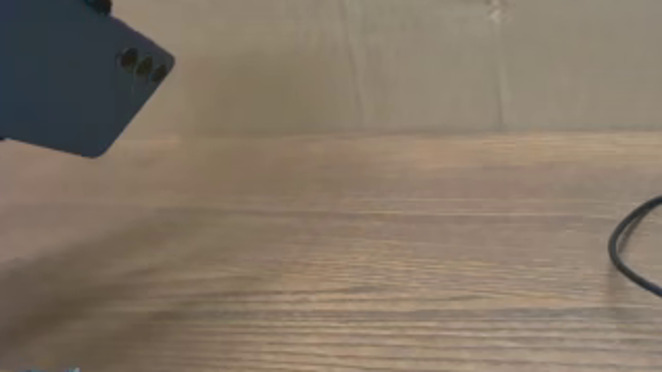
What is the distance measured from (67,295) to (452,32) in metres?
0.393

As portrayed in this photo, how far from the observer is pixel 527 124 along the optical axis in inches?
24.74

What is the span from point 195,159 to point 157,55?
0.359 m

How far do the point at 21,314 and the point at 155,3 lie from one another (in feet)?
1.238

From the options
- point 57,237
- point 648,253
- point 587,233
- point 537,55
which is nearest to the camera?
point 648,253

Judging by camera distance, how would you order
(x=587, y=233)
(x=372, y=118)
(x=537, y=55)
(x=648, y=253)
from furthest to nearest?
(x=372, y=118) > (x=537, y=55) > (x=587, y=233) > (x=648, y=253)

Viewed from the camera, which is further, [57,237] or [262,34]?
[262,34]

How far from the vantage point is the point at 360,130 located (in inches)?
28.23

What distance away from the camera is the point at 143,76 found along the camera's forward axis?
0.382 meters

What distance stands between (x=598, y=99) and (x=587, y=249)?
0.204m

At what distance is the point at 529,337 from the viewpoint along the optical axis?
1.242 feet

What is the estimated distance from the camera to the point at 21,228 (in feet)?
2.200

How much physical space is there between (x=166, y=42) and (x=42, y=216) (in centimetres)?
22.9

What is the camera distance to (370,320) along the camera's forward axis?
0.426 metres

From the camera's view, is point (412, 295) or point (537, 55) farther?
point (537, 55)

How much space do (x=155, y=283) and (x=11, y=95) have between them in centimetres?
23.9

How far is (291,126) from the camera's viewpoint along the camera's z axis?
0.752 metres

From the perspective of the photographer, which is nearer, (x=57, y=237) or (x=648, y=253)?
(x=648, y=253)

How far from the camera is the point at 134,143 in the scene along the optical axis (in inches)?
32.60

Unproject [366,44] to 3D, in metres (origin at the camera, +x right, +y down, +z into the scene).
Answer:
(0.037, -0.140, 0.668)

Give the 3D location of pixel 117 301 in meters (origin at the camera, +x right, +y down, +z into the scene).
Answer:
(-0.151, 0.083, 0.512)

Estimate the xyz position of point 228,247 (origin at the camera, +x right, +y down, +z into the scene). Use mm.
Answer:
(-78, 48, 550)

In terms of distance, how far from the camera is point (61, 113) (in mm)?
349
